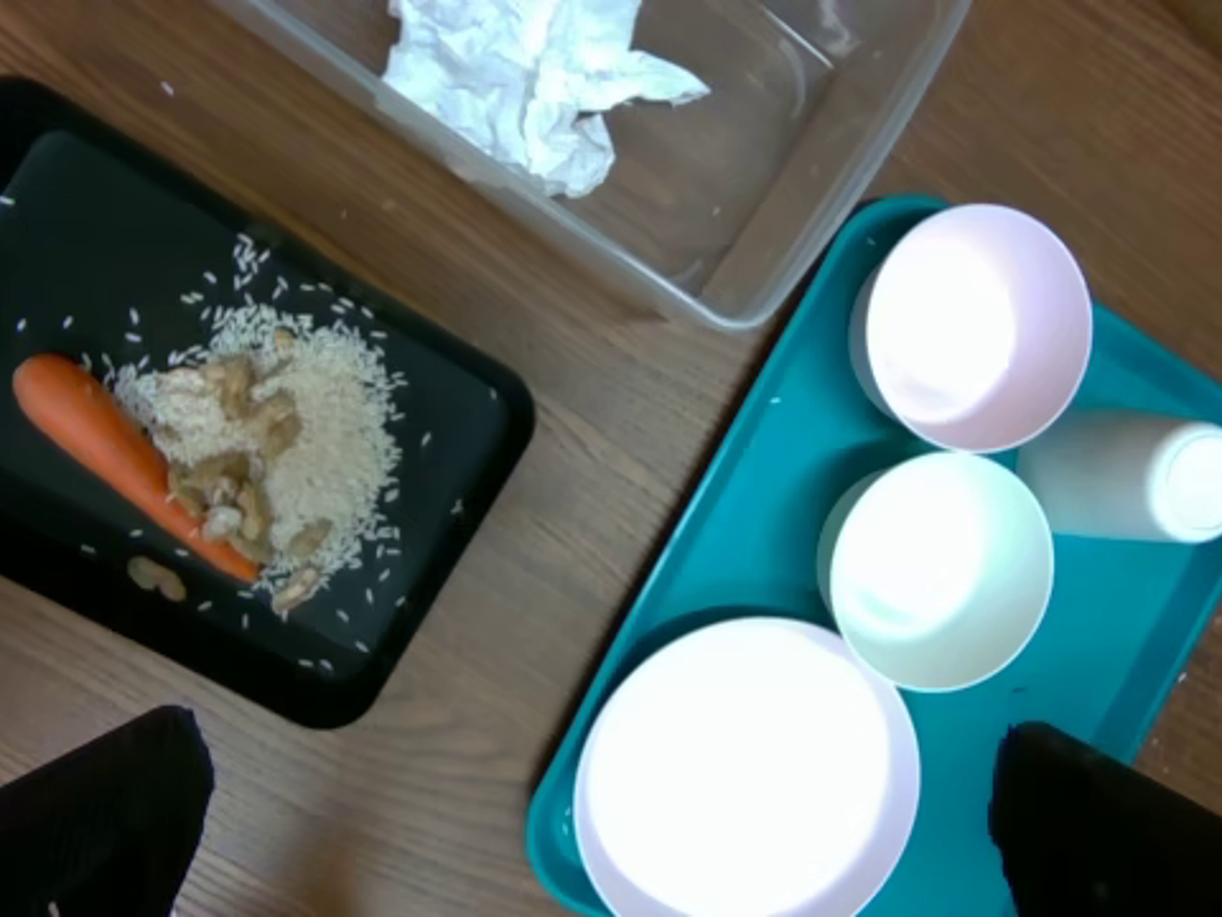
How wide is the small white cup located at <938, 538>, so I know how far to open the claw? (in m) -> approximately 0.115 meters
